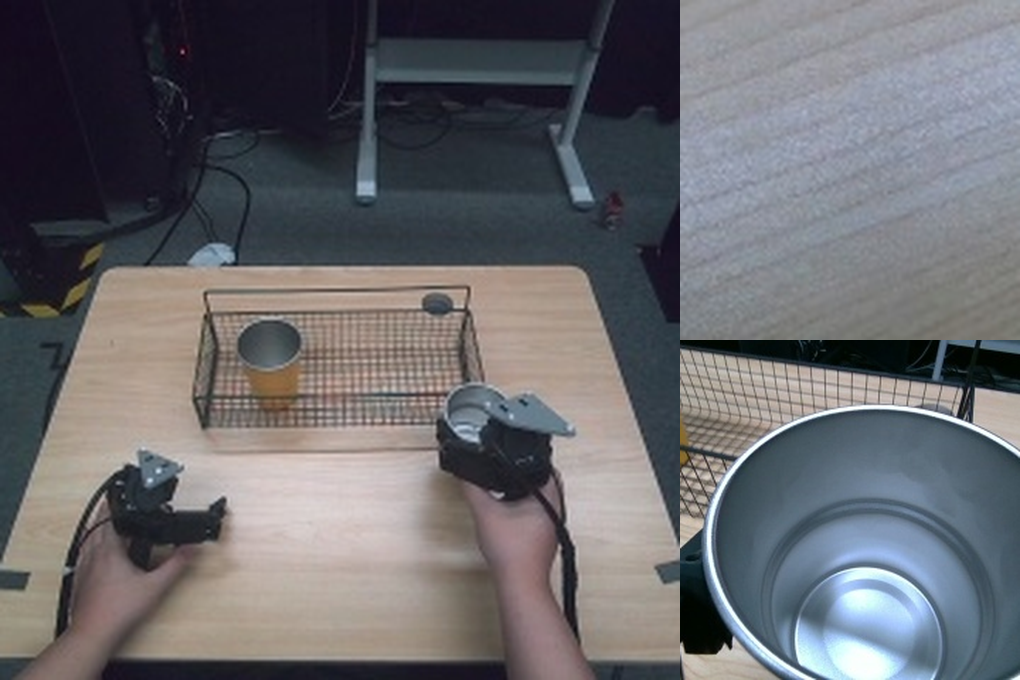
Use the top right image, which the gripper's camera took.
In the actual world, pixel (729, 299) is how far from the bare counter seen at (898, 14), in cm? They're about 5.3 cm apart.
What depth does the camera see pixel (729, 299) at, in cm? 9.7 cm.
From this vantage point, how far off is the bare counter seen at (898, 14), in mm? Looks like 115 mm.
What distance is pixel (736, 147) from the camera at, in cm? Approximately 10.5 cm.
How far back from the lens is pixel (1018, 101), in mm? 110 mm.
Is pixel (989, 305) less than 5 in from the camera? yes
